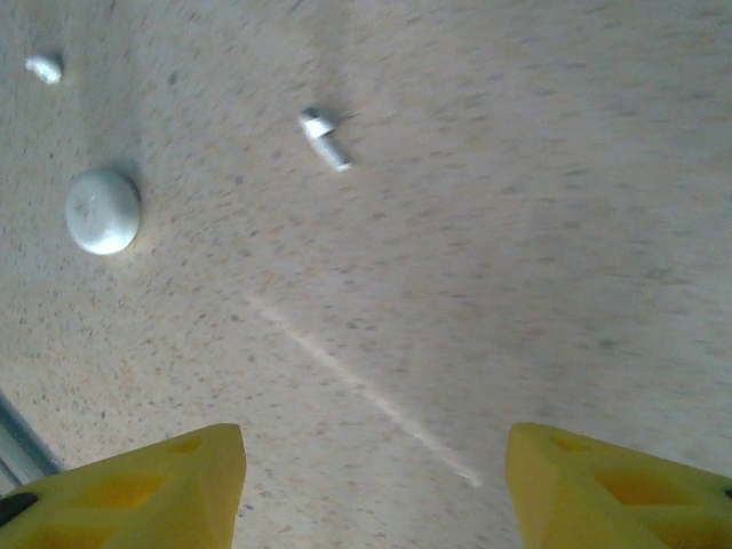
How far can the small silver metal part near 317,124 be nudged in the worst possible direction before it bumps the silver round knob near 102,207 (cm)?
about 11 cm

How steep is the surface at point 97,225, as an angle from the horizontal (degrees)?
about 6°

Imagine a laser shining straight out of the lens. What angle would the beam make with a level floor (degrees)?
about 66°

